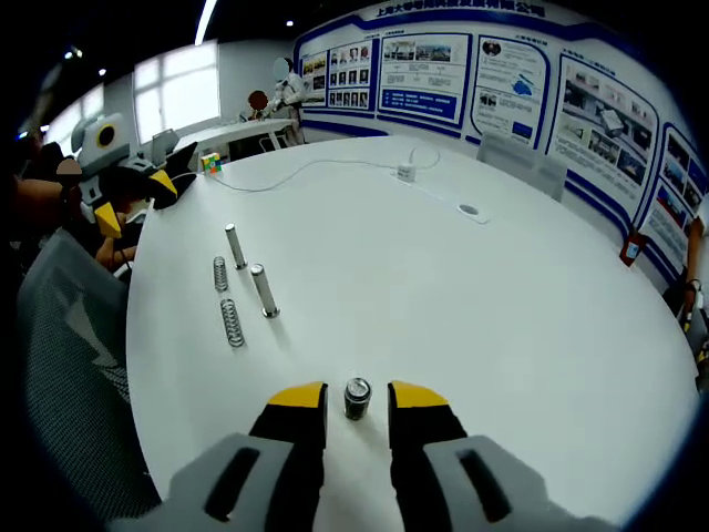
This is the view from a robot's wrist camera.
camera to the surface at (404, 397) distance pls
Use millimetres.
The camera is 85 mm from the surface at (404, 397).
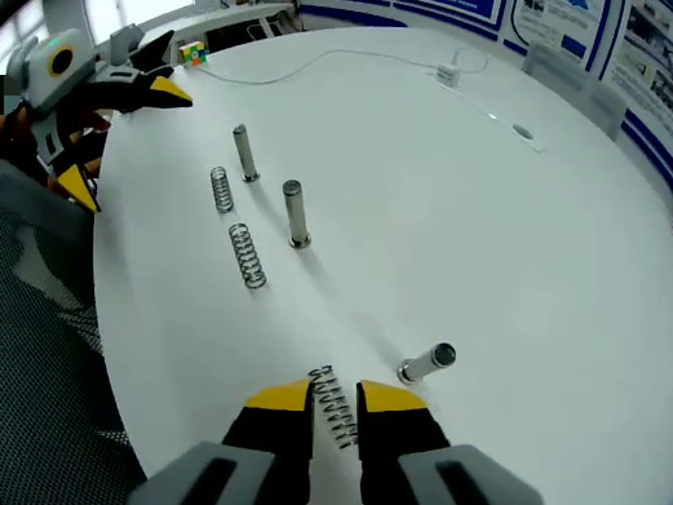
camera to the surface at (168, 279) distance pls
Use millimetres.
The camera is 184 mm from the surface at (168, 279).
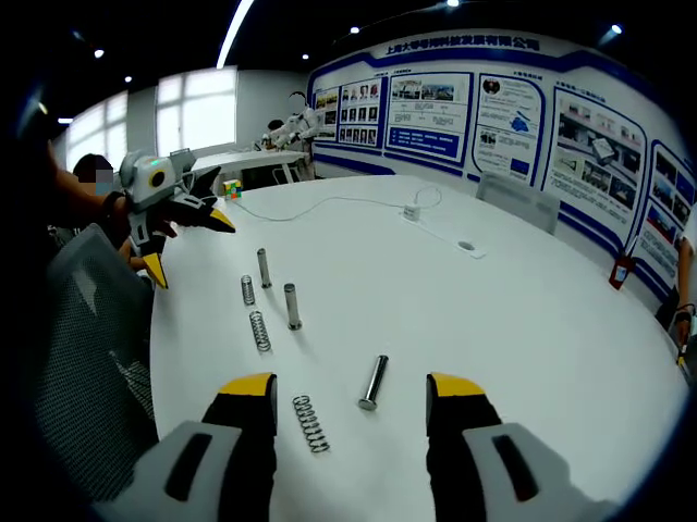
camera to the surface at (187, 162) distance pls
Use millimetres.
The camera is 2549 mm from the surface at (187, 162).
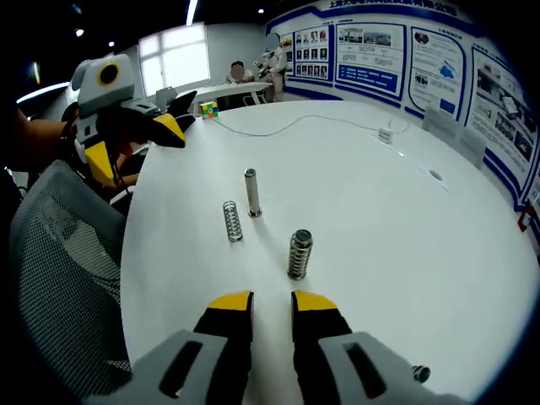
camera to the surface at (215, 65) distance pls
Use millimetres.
The camera is 3048 mm from the surface at (215, 65).
